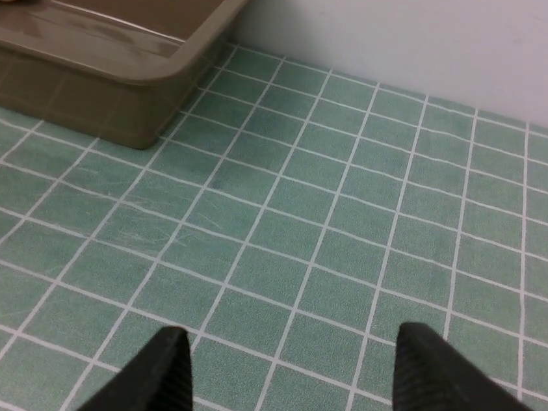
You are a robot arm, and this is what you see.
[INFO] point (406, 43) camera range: 56 centimeters
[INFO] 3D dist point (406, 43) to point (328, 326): 31 centimeters
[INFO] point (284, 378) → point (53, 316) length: 14 centimeters
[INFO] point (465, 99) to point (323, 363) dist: 34 centimeters
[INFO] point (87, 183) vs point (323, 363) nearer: point (323, 363)
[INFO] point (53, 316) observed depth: 35 centimeters
